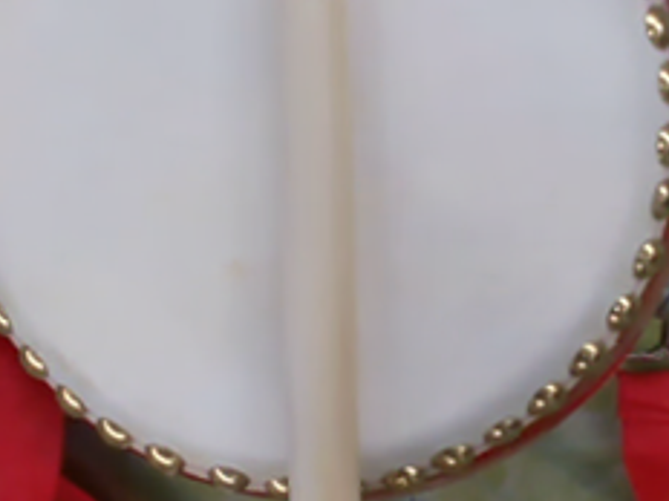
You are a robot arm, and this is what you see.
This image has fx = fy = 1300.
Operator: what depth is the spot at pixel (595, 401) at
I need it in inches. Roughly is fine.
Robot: roughly 15in
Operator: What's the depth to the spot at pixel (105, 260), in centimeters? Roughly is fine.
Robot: roughly 29cm
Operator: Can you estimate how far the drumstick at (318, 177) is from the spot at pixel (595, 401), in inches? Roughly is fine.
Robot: roughly 6in
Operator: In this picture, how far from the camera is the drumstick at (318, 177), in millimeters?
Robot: roughly 261mm
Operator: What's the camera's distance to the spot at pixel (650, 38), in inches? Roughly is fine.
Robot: roughly 11in
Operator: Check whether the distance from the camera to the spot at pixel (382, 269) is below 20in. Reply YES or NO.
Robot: YES
